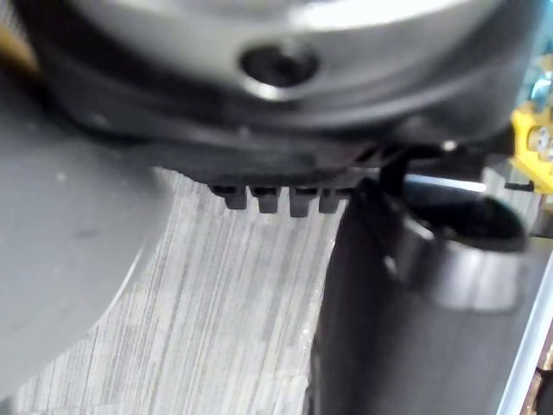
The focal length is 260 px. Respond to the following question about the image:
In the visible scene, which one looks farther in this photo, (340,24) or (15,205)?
(15,205)

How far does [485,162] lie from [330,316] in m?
0.050

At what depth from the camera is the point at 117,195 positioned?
9.1 centimetres

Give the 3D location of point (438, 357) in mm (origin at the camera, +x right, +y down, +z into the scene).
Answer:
(28, 26, 49)

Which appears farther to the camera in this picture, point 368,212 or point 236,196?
point 236,196

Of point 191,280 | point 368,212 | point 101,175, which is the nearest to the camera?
point 368,212

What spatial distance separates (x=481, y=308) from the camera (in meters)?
0.046

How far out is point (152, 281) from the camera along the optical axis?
2.138 feet

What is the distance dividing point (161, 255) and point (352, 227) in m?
0.670

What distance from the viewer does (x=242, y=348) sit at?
33.92 inches

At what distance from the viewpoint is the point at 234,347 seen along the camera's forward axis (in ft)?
2.769

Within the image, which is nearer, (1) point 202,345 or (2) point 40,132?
(2) point 40,132

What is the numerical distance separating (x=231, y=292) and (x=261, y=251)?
0.152 m

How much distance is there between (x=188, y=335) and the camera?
0.750 metres

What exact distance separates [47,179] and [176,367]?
0.869 meters

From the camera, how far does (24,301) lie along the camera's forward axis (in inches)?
3.10

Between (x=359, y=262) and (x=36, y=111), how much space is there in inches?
3.22

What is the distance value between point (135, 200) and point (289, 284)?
0.809 metres

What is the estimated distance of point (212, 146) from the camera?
51mm

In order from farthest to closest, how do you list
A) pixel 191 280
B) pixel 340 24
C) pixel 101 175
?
1. pixel 191 280
2. pixel 101 175
3. pixel 340 24

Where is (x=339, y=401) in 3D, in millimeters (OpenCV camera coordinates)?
(13, 45, 65)

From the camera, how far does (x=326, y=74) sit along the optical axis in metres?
0.041

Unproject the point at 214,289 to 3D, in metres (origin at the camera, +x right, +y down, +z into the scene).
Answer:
(-0.211, 0.193, 0.741)
